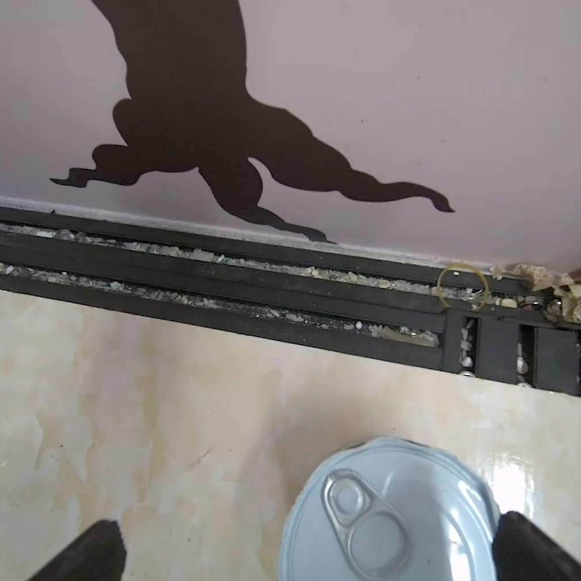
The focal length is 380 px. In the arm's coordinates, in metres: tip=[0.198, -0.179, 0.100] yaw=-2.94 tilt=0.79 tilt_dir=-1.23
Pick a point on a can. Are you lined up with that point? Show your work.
Can: at (390, 560)
Spot straight below the gripper: (316, 514)
Error right in the image ~ 0.023 m
Error up in the image ~ -0.012 m
Image right, in the arm's axes = (cos(yaw), sin(yaw)) = (cos(-2.94), sin(-2.94)) = (-0.980, -0.200)
Image up, in the arm's axes = (-sin(yaw), cos(yaw)) = (0.200, -0.980)
Move = error right * image right + error up * image up = 0.023 * (-0.980, -0.200) + (-0.012) * (0.200, -0.980) = (-0.025, 0.007) m
Target = tip + move = (0.198, -0.179) + (-0.025, 0.007) = (0.173, -0.172) m
Distance to move = sqrt((-0.025)**2 + 0.007**2) = 0.026 m
Lined up (within 0.02 m)? 0.026 >= 0.02, so no
